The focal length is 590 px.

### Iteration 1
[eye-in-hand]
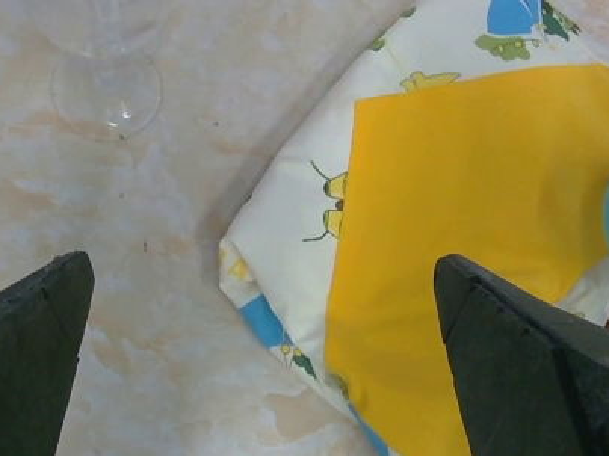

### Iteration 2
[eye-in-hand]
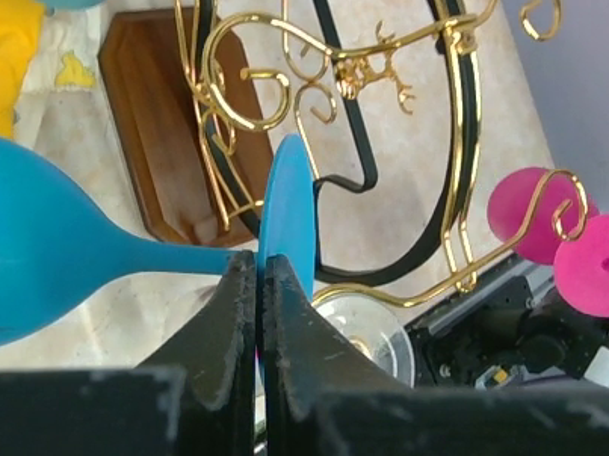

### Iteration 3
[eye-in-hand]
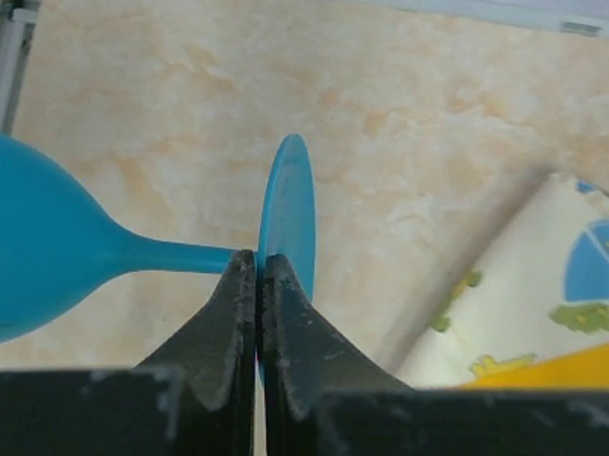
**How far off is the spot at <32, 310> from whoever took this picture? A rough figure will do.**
7 inches

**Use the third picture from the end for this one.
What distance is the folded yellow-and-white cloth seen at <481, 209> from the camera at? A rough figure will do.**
14 inches

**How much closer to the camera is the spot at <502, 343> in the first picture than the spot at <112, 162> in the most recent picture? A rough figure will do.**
12 inches

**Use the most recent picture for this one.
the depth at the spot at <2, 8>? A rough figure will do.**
18 inches

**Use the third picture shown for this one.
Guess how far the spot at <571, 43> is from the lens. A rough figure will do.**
17 inches

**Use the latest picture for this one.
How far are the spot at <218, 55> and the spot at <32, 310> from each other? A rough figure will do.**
12 inches

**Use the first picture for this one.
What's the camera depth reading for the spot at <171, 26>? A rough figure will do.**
15 inches

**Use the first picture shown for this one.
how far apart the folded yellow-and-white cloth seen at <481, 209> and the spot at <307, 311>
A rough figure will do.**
5 inches

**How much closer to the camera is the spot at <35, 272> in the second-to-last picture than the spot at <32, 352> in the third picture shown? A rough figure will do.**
9 inches

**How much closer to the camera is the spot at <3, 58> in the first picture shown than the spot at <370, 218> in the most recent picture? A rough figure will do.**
3 inches

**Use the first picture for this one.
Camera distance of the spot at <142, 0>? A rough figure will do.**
9 inches

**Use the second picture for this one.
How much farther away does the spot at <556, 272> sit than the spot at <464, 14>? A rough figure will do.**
6 inches

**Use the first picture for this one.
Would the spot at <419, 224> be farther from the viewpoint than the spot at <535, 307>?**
yes

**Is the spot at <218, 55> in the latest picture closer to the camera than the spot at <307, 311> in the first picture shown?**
no

